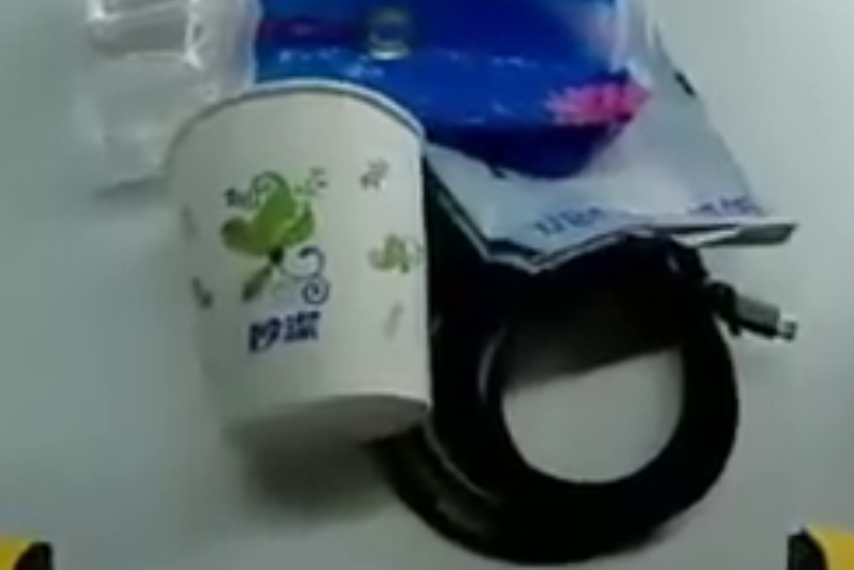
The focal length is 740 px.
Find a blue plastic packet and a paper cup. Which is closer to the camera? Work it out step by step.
Blue plastic packet: at (512, 54), depth ≈ 25.1 cm
Paper cup: at (295, 176), depth ≈ 17.4 cm
Compare the depths: 17.4 < 25.1
Answer: paper cup
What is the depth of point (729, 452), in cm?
20.0
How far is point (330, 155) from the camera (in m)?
0.180
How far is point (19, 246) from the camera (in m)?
0.219
